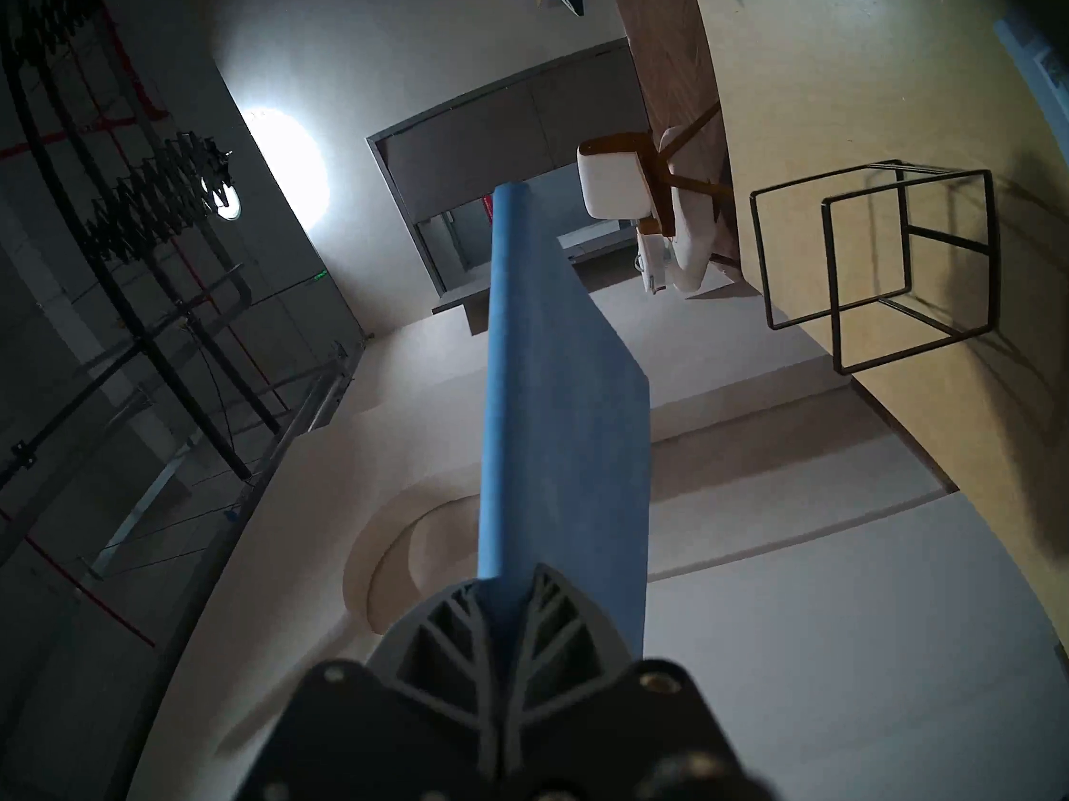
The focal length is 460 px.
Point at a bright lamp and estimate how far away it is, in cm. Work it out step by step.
Position in the image: (287, 157)
Opposite edges: (266, 107), (324, 213)
Size in the image = √((324 − 266)² + (213 − 107)²) = 121 px
True size ≈ 94.9 cm
Distance from the camera = focal length × true size ÷ size in the image = 460 × 94.9 ÷ 121 = 360.8 cm
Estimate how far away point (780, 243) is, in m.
0.578
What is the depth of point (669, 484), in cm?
180.2
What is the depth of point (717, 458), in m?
1.807
